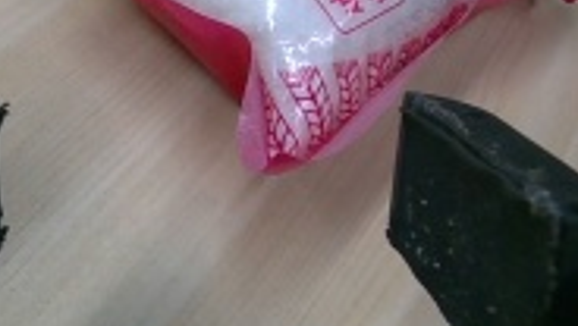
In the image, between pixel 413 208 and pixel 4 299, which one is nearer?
pixel 413 208

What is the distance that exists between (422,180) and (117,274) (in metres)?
0.078

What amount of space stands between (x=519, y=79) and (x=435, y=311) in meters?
0.090

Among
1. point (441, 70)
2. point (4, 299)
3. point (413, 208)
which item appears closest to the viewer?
point (413, 208)

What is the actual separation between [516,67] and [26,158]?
15.3 cm

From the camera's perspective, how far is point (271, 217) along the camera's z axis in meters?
0.169

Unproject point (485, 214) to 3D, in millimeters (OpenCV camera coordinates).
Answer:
(22, 6, 85)

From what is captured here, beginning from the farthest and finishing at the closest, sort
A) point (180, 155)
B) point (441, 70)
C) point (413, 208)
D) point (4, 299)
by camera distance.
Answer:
point (441, 70)
point (180, 155)
point (4, 299)
point (413, 208)

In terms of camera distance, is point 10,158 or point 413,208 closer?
point 413,208

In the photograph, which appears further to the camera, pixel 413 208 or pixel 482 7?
pixel 482 7

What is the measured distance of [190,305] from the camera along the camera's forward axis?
150 mm

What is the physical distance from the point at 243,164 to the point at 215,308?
0.040 metres

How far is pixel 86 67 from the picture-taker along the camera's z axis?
0.181m

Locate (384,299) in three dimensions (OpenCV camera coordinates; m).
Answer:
(0.020, 0.030, 0.165)

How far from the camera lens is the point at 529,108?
21.7 cm

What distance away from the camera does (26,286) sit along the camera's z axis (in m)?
0.141

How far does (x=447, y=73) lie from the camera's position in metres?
0.218

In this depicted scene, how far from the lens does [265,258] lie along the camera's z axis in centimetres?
16.2

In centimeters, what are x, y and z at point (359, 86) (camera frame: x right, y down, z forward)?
(1.5, -1.8, 16.2)

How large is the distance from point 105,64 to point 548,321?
0.450 ft

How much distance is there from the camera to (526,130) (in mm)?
211

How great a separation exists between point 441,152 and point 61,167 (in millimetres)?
100

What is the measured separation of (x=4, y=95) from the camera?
6.59 inches
